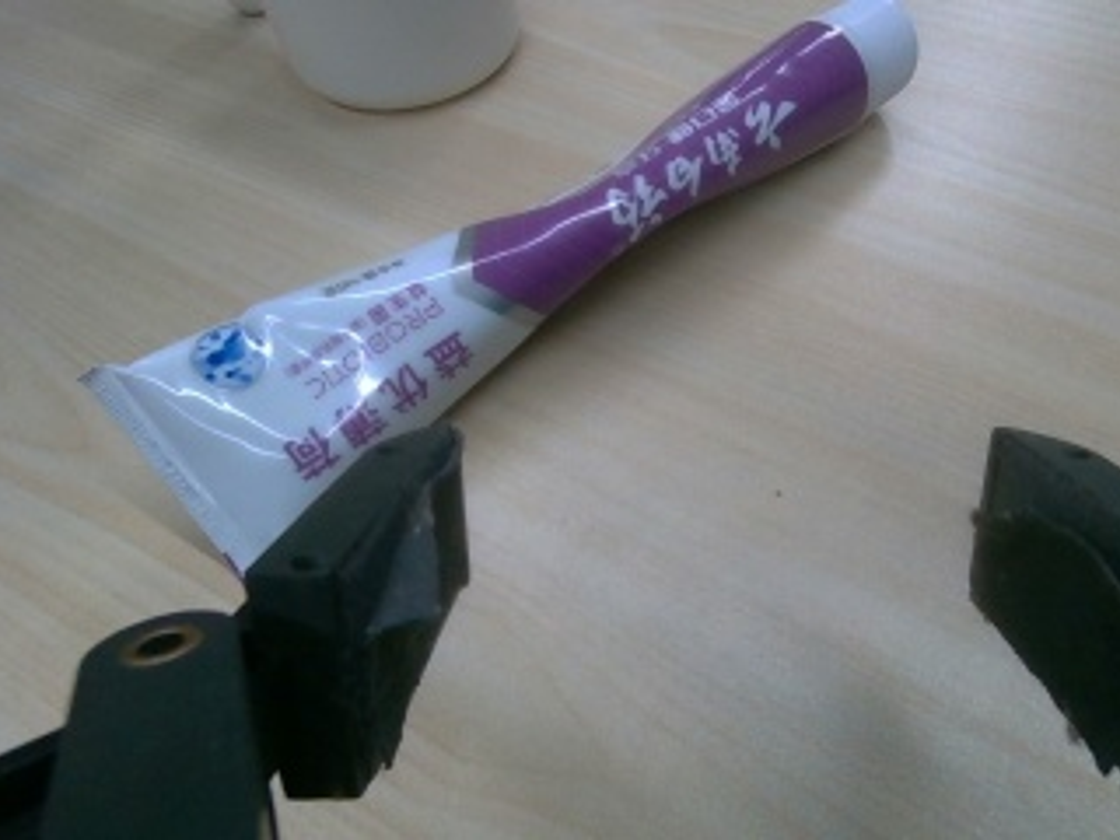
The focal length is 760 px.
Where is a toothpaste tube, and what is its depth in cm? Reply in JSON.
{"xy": [250, 407], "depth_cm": 13.5}
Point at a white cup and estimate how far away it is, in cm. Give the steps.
Position in the image: (386, 54)
Edges: (285, 54), (509, 54)
Span in the image = 509 - 285 = 224 px
Real span: about 6.3 cm
Depth = focal length * real span / span in the image = 760 * 6.3 / 224 = 21.4 cm
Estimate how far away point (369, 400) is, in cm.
14.0
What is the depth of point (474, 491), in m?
0.15
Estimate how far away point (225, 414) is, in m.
0.13
